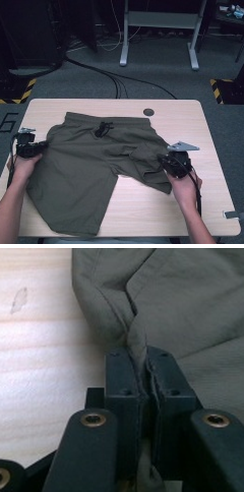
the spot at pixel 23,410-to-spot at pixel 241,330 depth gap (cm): 4
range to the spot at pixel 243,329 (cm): 16
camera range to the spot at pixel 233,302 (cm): 16
